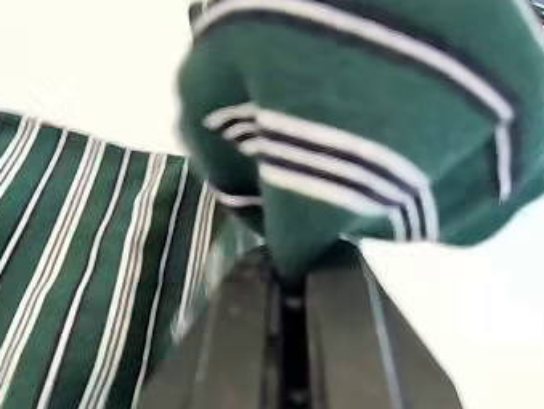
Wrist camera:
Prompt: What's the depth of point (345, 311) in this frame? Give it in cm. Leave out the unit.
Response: 6.5

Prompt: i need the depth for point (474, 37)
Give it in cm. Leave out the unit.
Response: 7.0

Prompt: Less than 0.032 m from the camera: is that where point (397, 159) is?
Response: nope

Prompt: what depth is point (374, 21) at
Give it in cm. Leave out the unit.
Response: 6.9

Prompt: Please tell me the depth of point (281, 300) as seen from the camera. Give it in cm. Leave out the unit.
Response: 7.1

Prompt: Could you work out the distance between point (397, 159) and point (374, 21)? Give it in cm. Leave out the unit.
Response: 1.9

